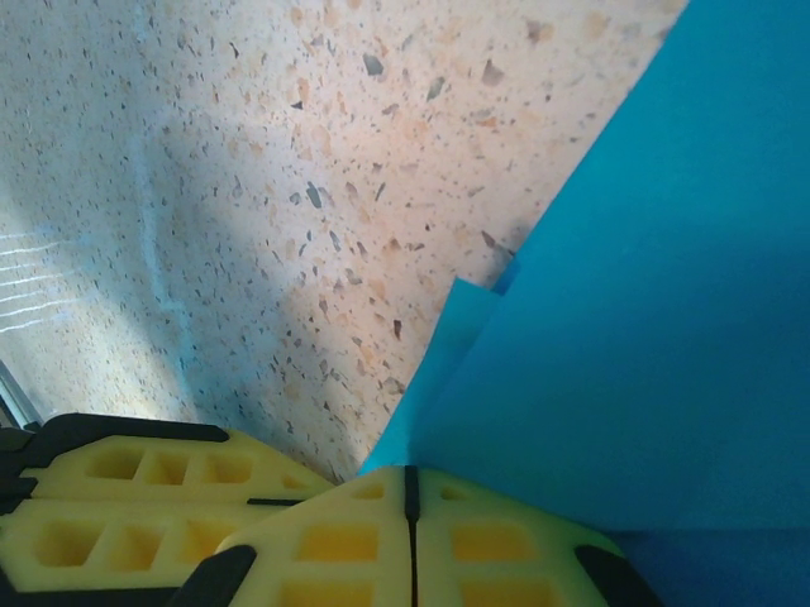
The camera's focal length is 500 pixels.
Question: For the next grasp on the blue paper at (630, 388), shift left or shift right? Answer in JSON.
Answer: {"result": "right"}

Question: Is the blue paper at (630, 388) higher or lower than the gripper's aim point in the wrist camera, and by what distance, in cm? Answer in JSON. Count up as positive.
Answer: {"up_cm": 3.9}

